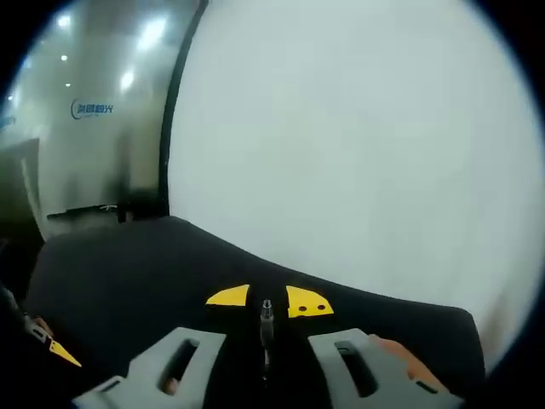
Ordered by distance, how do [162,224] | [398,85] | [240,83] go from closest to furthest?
[398,85] → [240,83] → [162,224]

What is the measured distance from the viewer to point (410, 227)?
0.266 m

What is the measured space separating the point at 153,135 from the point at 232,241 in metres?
0.686

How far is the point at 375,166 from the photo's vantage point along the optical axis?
297mm

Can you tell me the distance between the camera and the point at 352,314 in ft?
0.867

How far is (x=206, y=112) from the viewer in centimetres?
57.1

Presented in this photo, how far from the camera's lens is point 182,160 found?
0.699m

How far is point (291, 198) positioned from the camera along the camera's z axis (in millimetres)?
416

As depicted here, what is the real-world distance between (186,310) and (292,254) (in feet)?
0.914

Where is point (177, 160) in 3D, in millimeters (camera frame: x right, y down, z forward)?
(-431, -203, 730)

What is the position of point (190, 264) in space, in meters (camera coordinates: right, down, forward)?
(-0.205, 0.150, 0.404)

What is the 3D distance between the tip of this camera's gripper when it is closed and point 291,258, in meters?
0.322

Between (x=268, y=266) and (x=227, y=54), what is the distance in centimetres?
73.7

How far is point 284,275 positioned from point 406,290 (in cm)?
29.0

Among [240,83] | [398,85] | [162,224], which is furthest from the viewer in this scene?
[162,224]

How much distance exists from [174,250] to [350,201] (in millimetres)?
478

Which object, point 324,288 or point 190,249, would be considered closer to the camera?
point 324,288

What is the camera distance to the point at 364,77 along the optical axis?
26.9cm

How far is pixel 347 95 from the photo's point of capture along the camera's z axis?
301 mm

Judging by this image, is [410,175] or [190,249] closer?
[410,175]

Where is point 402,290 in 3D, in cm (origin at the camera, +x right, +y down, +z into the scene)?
(27.9, 18.2, 27.7)

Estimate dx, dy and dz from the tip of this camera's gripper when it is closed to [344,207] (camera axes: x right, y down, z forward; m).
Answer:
(0.137, -0.050, 0.219)

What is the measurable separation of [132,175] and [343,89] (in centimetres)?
91.5

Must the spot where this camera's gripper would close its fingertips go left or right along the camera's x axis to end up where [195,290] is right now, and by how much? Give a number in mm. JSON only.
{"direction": "left", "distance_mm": 165}

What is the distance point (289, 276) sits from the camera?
40.6cm

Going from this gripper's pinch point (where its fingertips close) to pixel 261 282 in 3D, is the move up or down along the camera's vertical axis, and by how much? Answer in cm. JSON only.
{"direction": "down", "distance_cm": 11.6}

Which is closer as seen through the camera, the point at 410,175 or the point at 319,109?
the point at 410,175
